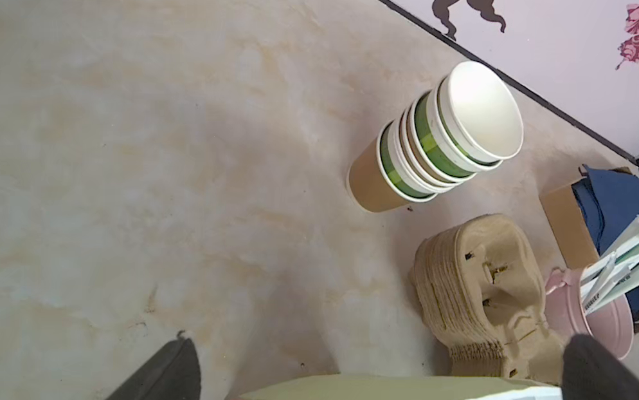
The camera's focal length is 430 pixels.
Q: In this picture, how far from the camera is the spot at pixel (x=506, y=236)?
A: 0.451 meters
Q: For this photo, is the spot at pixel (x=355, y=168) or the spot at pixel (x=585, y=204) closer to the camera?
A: the spot at pixel (x=355, y=168)
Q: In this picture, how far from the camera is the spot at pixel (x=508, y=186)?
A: 0.632 meters
